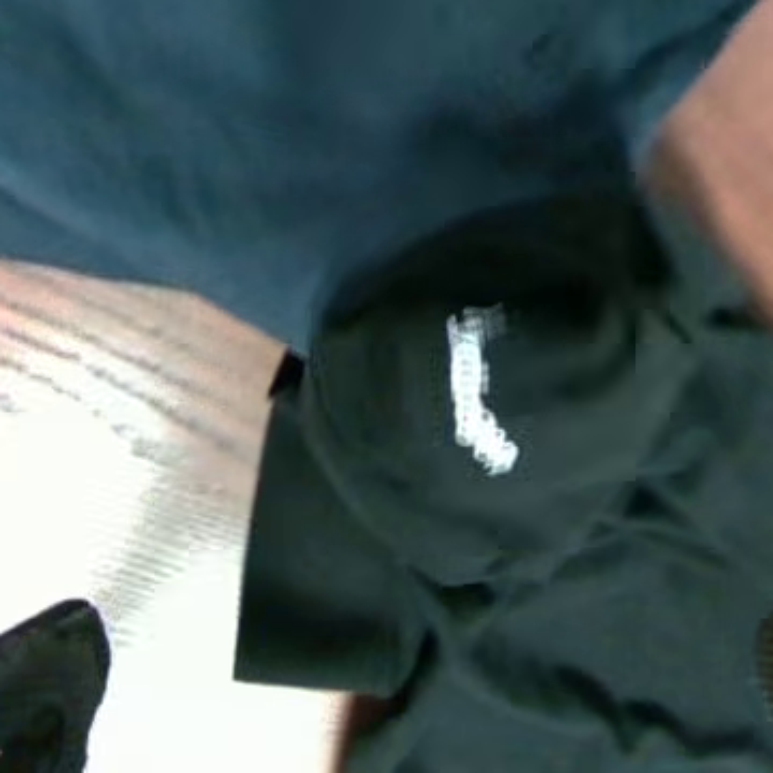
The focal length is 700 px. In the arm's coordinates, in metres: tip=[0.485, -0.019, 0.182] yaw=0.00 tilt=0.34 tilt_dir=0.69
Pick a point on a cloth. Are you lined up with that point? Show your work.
Cloth: pixel (561, 658)
Spot straight below the gripper: (306, 359)
Error right in the image ≈ 0.116 m
Error up in the image ≈ -0.152 m
Image right, in the arm's axes = (cos(yaw), sin(yaw)) = (cos(0.00), sin(0.00)) = (1.000, 0.000)
Image up, in the arm's axes = (-sin(yaw), cos(yaw)) = (0.000, 1.000)
Move = error right × image right + error up × image up = 0.116 × (1.000, 0.000) + (-0.152) × (0.000, 1.000) = (0.116, -0.152) m
New position = tip + move = (0.485, -0.019) + (0.116, -0.152) = (0.601, -0.171) m
Distance to move = √(0.116² + (-0.152)²) = 0.191 m
Lined up (within 0.02 m)? 0.191 ≥ 0.02, so no
